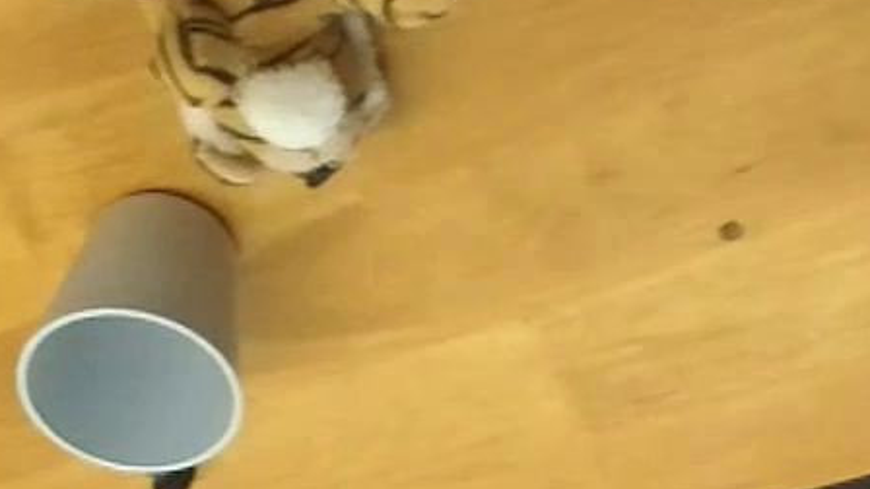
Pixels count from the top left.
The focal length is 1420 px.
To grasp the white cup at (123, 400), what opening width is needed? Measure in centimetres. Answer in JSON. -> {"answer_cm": 7.2}
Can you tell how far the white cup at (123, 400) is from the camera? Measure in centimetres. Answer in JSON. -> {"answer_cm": 53.4}
